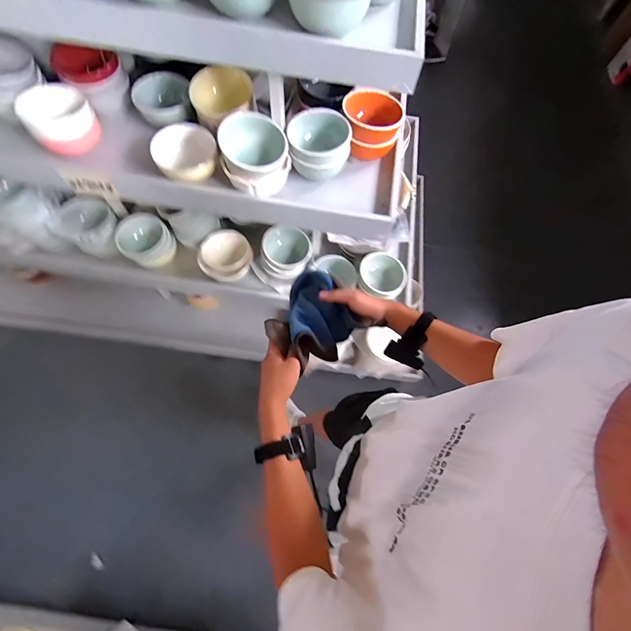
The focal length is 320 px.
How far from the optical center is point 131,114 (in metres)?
0.940

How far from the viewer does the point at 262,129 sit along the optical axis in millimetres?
774

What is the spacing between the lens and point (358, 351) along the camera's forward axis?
1.408 meters

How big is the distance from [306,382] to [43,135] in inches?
46.06

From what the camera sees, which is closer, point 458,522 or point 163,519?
point 458,522

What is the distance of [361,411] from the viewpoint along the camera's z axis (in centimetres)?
71.8

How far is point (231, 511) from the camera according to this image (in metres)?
1.478

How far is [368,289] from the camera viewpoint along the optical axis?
104.5 centimetres

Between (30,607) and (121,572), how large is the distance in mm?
267

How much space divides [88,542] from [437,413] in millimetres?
1703

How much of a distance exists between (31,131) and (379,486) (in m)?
1.087

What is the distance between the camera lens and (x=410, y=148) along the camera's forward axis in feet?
4.602

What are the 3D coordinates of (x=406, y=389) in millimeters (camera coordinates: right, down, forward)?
(408, 332, 1415)

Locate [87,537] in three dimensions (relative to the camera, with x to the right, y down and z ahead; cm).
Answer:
(-98.4, 96.2, 138.2)

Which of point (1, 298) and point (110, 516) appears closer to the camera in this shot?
point (110, 516)

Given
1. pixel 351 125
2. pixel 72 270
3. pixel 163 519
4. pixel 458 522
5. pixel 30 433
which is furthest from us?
pixel 30 433

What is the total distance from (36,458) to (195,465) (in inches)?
30.47

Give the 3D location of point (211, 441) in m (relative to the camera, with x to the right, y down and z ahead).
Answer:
(-0.531, 0.648, 1.633)

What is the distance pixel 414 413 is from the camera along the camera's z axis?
0.401m

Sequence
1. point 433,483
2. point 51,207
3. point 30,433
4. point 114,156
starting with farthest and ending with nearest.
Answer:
point 30,433
point 51,207
point 114,156
point 433,483

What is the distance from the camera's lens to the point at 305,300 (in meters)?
0.582

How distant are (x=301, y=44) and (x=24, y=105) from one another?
693 millimetres

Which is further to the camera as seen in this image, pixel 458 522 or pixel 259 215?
pixel 259 215
